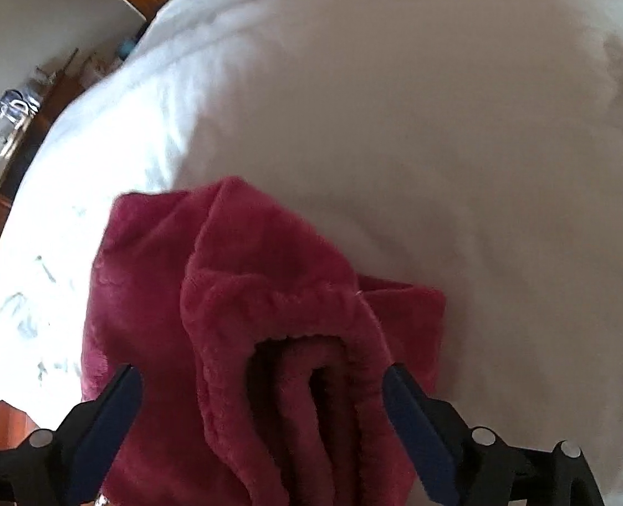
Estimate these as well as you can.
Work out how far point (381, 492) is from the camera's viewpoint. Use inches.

4.9 inches

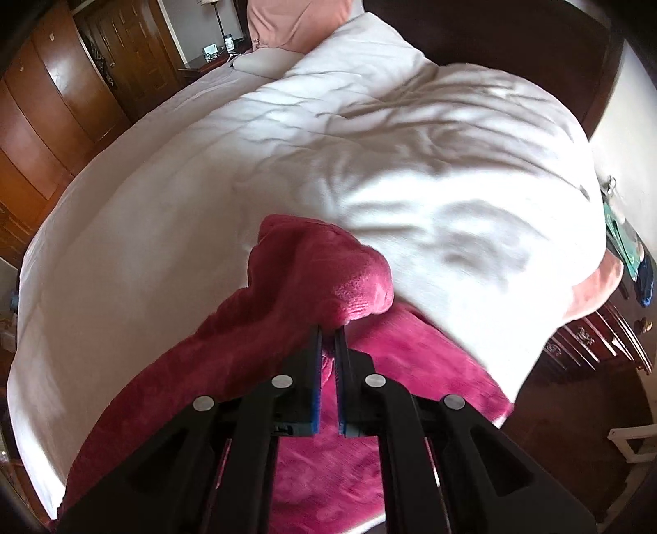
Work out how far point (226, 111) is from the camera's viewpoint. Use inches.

16.7 inches

